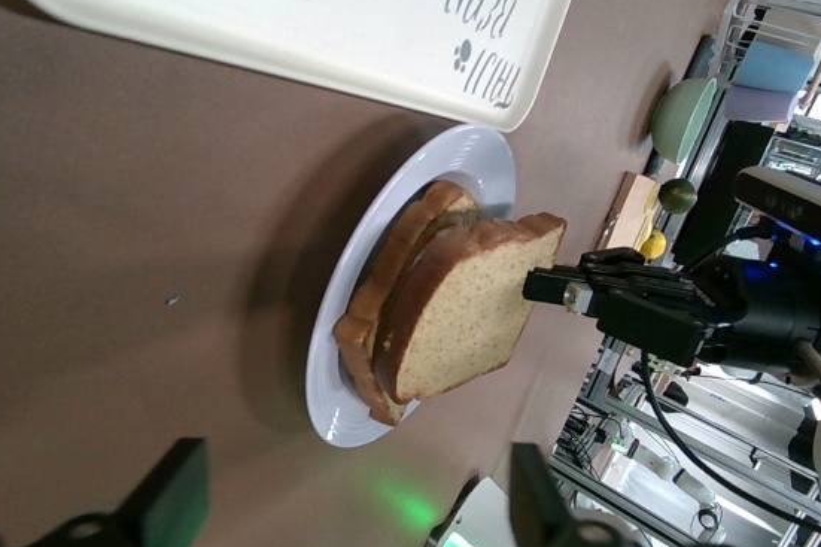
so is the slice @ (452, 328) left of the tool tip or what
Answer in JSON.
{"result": false}
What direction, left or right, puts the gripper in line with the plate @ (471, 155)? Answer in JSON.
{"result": "right"}
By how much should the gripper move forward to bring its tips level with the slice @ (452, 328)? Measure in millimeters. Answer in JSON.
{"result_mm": 173}
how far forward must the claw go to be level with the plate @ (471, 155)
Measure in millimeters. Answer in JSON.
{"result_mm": 198}
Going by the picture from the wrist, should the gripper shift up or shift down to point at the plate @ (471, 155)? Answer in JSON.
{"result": "up"}
